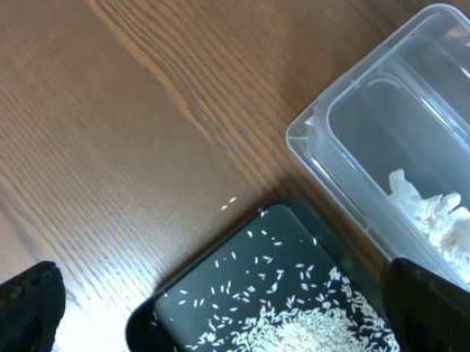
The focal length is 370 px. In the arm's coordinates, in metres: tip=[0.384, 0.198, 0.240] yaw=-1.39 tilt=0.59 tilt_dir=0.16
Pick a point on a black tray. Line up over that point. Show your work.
Black tray: at (291, 238)
Going straight down, the gripper lands at: (212, 220)
Offset right in the image ≈ 0.071 m
Offset up in the image ≈ -0.015 m
Image right, in the arm's axes = (cos(yaw), sin(yaw)) = (cos(-1.39), sin(-1.39)) = (0.180, -0.984)
Image up, in the arm's axes = (-sin(yaw), cos(yaw)) = (0.984, 0.180)
Move = offset right × image right + offset up × image up = 0.071 × (0.180, -0.984) + (-0.015) × (0.984, 0.180) = (-0.002, -0.073) m
Target = tip + move = (0.384, 0.198) + (-0.002, -0.073) = (0.382, 0.125) m
Distance to move = √((-0.002)² + (-0.073)²) = 0.073 m
Lined up already (within 0.02 m)? 0.073 ≥ 0.02, so no
